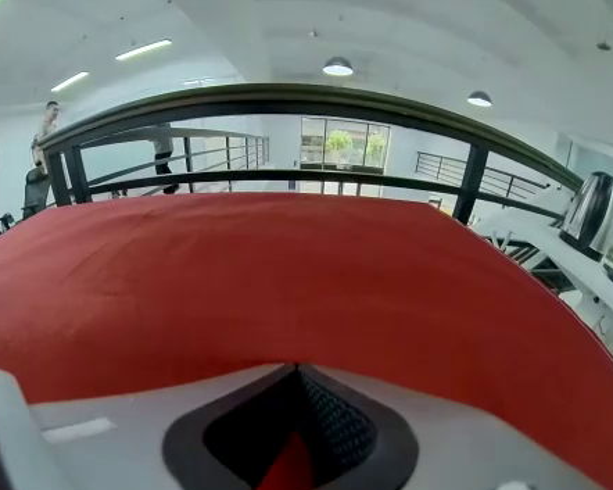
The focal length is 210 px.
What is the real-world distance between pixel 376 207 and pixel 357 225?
13.0 cm

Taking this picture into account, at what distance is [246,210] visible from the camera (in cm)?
37.4

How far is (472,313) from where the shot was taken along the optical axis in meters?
0.166

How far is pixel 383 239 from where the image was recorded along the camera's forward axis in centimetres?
29.8

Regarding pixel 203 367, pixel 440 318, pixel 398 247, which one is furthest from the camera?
pixel 398 247

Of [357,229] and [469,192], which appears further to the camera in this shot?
[469,192]

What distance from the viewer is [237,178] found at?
23.29 inches

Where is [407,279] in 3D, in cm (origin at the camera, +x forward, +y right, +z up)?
(21.1, 10.7, -3.6)

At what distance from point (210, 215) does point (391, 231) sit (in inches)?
12.06

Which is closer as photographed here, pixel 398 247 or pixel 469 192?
pixel 398 247

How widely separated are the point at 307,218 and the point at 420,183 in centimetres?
49.7

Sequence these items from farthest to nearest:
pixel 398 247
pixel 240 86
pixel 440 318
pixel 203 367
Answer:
1. pixel 240 86
2. pixel 398 247
3. pixel 440 318
4. pixel 203 367

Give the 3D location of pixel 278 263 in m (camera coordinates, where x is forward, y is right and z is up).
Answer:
(0.226, -0.031, -0.019)

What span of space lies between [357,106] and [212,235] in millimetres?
489

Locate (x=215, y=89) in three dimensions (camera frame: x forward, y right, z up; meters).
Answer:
(0.453, -0.228, 0.405)

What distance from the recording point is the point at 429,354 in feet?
0.421

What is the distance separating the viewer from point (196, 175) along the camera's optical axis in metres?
0.580

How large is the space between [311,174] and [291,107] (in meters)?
0.192

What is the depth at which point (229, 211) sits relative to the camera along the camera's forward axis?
0.366m

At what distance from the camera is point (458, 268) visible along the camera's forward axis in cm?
23.7

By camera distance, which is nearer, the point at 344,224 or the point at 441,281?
the point at 441,281

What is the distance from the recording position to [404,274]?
0.220 m

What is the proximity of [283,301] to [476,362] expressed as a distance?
0.161 metres
